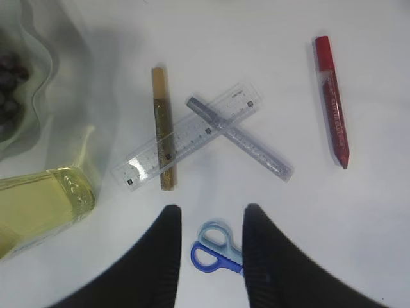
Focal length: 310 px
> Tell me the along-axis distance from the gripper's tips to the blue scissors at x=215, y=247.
Approx. 0.171 m
